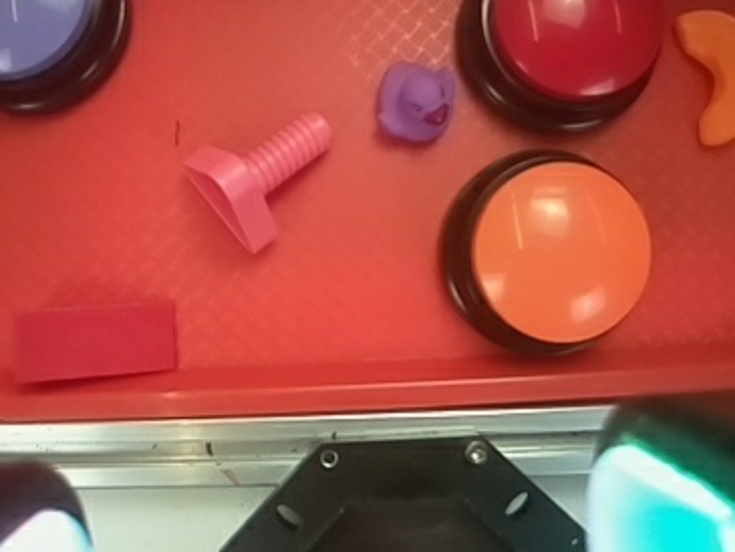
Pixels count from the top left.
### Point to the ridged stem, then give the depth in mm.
(x=256, y=178), 275 mm

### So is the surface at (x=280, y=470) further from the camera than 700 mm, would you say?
no

